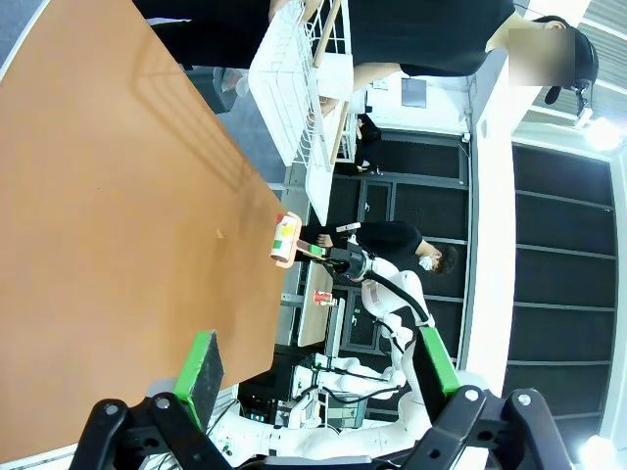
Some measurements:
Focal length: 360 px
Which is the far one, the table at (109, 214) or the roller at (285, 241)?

the roller

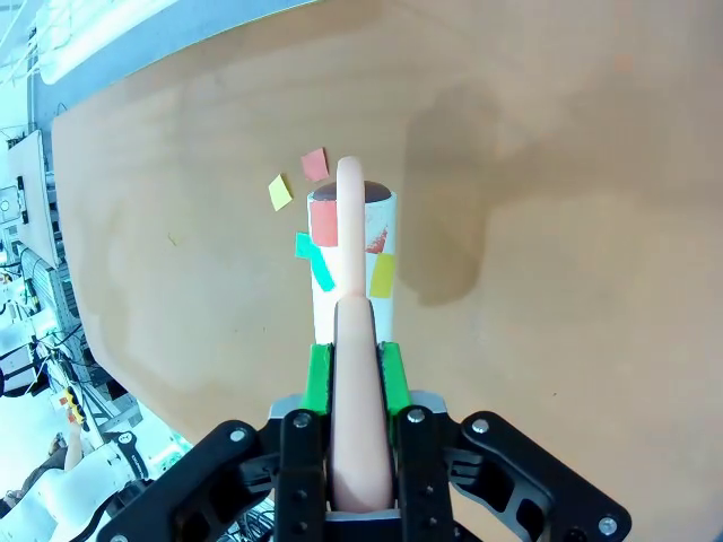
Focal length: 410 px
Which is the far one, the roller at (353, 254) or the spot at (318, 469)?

the roller at (353, 254)

